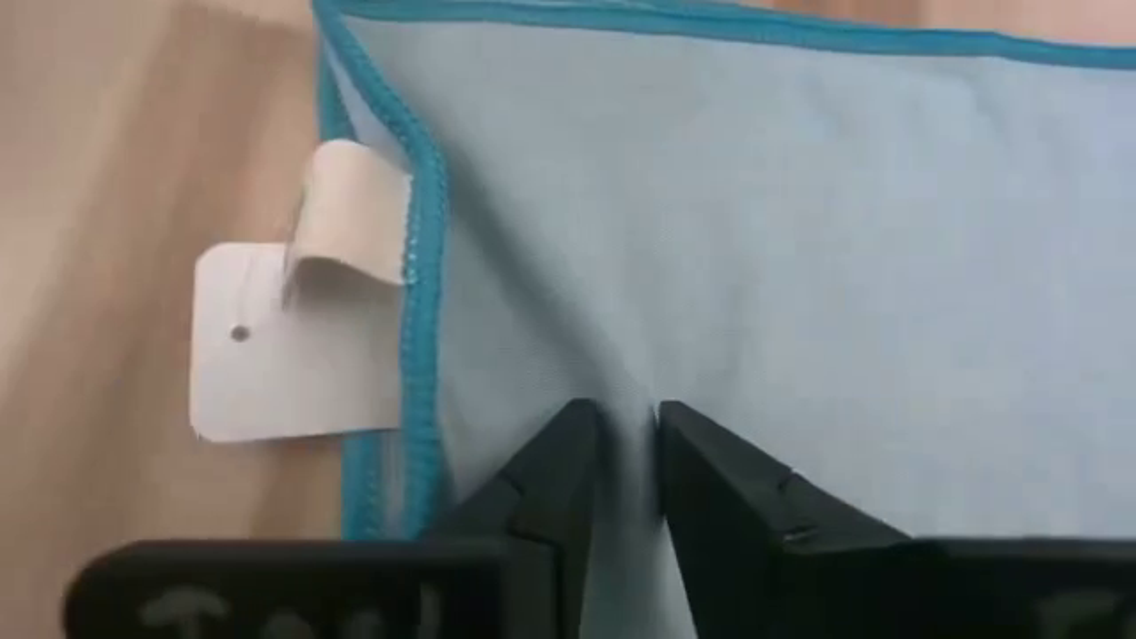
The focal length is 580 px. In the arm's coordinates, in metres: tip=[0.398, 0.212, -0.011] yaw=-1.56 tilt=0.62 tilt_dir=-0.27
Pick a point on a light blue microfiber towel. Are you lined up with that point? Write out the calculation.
Light blue microfiber towel: at (778, 215)
Going straight down, the gripper lands at: (623, 422)
Offset right in the picture ≈ 0.040 m
Offset up in the picture ≈ 0.048 m
Picture right, in the arm's axes = (cos(yaw), sin(yaw)) = (cos(-1.56), sin(-1.56)) = (0.011, -1.000)
Picture up, in the arm's axes = (-sin(yaw), cos(yaw)) = (1.000, 0.011)
Move = offset right × picture right + offset up × picture up = 0.040 × (0.011, -1.000) + 0.048 × (1.000, 0.011) = (0.048, -0.039) m
Target = tip + move = (0.398, 0.212) + (0.048, -0.039) = (0.446, 0.173) m
Length of the move = √(0.048² + (-0.039)²) = 0.062 m
Lined up (within 0.02 m)? 0.062 ≥ 0.02, so no
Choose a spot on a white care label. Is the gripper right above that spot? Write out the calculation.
White care label: at (297, 302)
Going straight down, the gripper lands at: (623, 422)
Offset right in the picture ≈ -0.062 m
Offset up in the picture ≈ 0.021 m
Picture right, in the arm's axes = (cos(yaw), sin(yaw)) = (cos(-1.56), sin(-1.56)) = (0.011, -1.000)
Picture up, in the arm's axes = (-sin(yaw), cos(yaw)) = (1.000, 0.011)
Move = offset right × picture right + offset up × picture up = -0.062 × (0.011, -1.000) + 0.021 × (1.000, 0.011) = (0.020, 0.062) m
Target = tip + move = (0.398, 0.212) + (0.020, 0.062) = (0.418, 0.274) m
Length of the move = √(0.020² + 0.062²) = 0.065 m
Lined up (within 0.02 m)? 0.065 ≥ 0.02, so no
